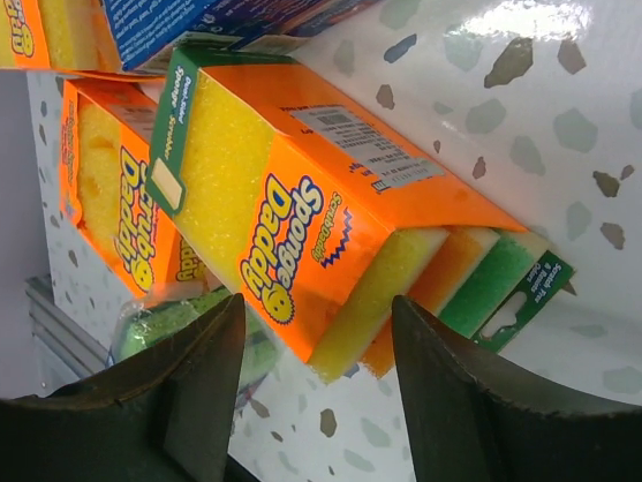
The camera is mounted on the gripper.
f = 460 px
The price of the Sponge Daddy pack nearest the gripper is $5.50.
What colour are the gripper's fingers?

Black

What's the distance from my viewpoint to the point at x=276, y=337?

11.0 in

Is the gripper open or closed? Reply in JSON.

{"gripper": "open"}

The point at x=515, y=353 and the orange Sponge Daddy pack at x=324, y=188: which is further from the camera?

The point at x=515, y=353

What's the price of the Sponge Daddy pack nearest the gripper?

$5.50

Using depth, how far is the orange Sponge Daddy pack at x=324, y=188 from the point at x=22, y=292?

20.8 in

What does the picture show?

A gripper with two black fingers is over packs of Sponge Daddy sponges lying on a speckled surface, with other packaged items nearby.

How far off is the point at x=22, y=292 from whoever took this picture?

20.8 in

